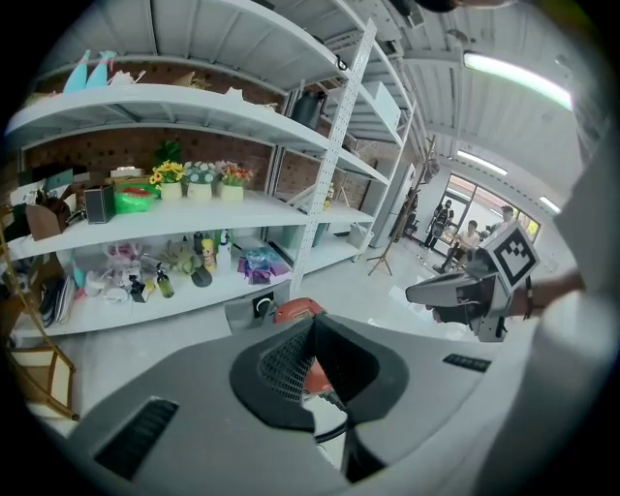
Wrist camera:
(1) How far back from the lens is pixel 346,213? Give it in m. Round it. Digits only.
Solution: 1.2
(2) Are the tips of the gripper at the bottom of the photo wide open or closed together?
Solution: Closed together
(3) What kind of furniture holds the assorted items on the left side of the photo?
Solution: White metal shelving
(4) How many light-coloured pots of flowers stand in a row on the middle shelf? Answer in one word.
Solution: Three
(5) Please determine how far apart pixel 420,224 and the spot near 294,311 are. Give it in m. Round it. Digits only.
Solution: 5.2
